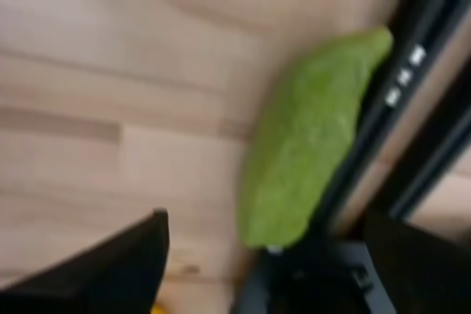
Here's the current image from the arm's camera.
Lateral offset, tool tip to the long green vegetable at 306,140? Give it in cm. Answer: Right 1.9 centimeters.
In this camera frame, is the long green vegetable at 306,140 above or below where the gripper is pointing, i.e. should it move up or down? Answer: Up.
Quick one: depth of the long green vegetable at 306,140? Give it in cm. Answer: 14.0 centimeters.
